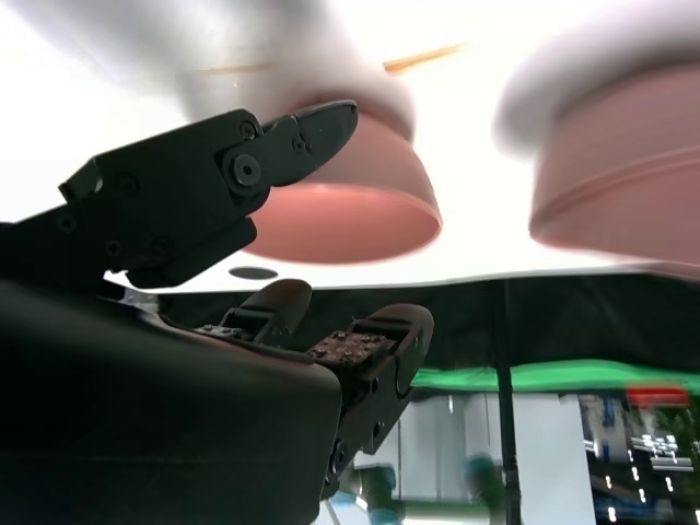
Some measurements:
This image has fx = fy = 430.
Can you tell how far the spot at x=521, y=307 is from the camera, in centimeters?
approximately 90 centimeters
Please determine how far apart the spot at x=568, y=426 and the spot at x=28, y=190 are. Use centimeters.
approximately 207 centimeters
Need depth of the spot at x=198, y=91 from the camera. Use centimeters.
approximately 22 centimeters
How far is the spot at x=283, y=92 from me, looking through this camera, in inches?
approximately 9 inches
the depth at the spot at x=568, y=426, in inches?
approximately 73 inches
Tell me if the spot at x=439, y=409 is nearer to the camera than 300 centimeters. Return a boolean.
true
